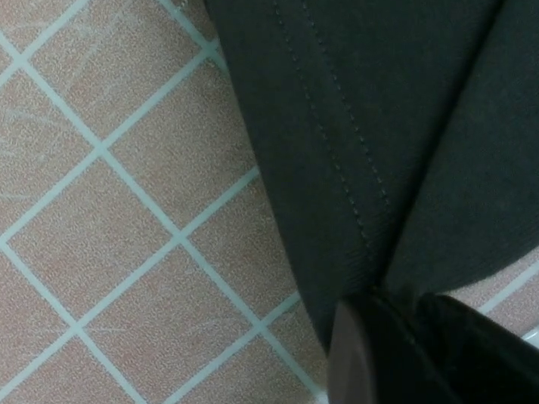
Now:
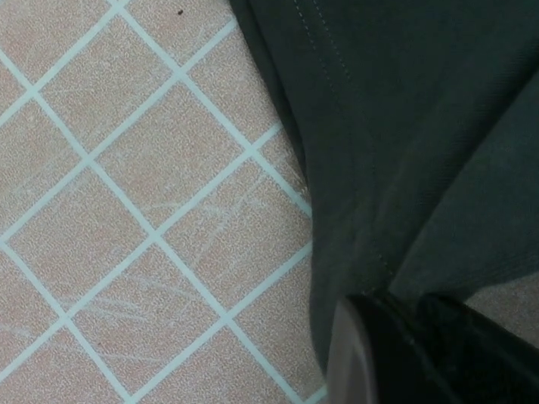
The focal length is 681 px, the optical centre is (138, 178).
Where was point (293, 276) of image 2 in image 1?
[171, 100]
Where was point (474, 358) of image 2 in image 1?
on the gripper
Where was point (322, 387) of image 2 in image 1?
[200, 215]
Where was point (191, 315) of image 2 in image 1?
[63, 147]
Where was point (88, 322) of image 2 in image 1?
out of view
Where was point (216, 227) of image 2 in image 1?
[88, 49]
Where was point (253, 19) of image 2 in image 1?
out of view
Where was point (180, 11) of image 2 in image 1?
out of view
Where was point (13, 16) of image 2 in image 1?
out of view
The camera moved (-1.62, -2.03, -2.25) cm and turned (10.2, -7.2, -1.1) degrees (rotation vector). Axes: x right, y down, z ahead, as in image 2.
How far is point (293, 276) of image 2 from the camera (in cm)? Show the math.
Same point in image 1: (171, 100)
Lens distortion: small
Corrected for the turn = (171, 100) rotated by (-10.2, 7.2, 1.1) degrees = (258, 223)
Parallax in y = 223 - 276 = -53 px
Pixels from centre = 223 - 178 = 45 px
Depth = (focal length * move down - pixels from centre * move ahead) / parallax = (681 * (-2.03) - 45 * (-2.25)) / (-53) = (-1382.43 - (-101.25)) / (-53) = -1281.18 / (-53) = 24.2 cm
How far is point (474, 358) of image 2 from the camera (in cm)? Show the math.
Same point in image 1: it moves with the camera, so can't triangulate
Estimated depth ~ 9.7 cm
